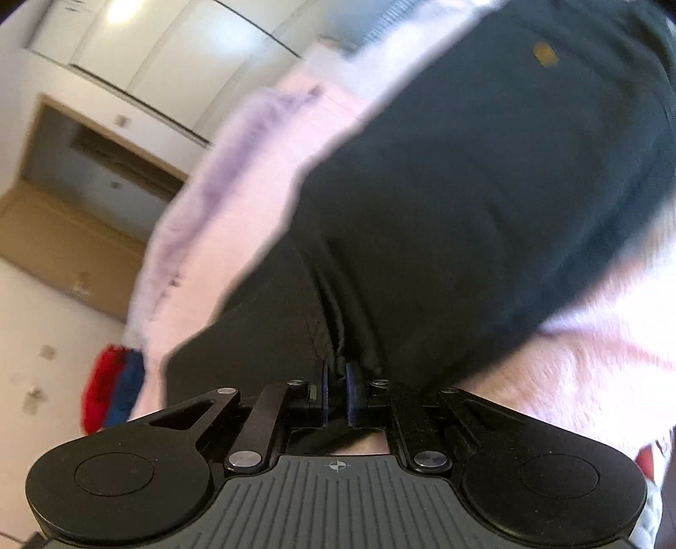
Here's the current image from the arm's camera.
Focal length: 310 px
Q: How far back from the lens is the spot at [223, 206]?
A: 73.4cm
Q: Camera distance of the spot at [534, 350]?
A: 13.5cm
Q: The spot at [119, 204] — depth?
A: 241.3cm
